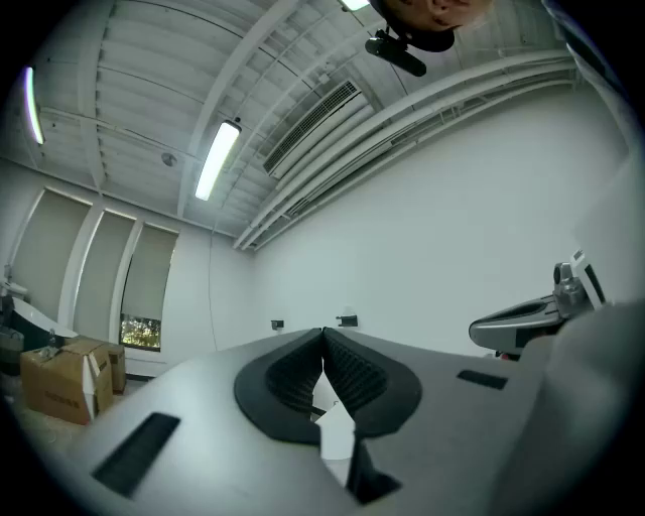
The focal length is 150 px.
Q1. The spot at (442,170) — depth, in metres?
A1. about 1.002 m

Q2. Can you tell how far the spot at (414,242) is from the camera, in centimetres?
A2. about 108.5 cm

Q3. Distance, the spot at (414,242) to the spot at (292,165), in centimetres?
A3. about 150.2 cm

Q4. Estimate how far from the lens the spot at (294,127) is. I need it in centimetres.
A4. about 121.6 cm

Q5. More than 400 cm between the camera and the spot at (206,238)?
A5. no

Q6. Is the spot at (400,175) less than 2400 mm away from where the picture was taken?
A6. yes

